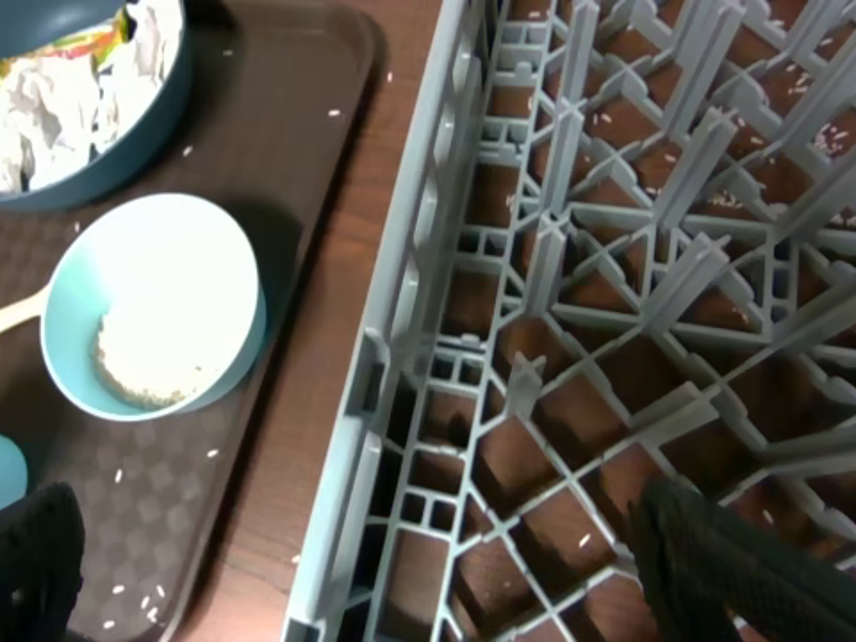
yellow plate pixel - not in frame
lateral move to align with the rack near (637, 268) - right 0.140 meters
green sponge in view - nope
